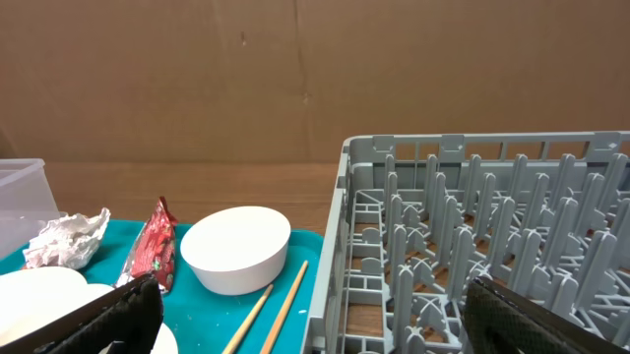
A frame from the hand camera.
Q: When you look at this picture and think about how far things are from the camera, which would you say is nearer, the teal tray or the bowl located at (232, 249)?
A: teal tray
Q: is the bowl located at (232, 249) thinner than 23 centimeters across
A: Yes
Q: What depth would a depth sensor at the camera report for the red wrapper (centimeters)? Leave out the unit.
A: 34.8
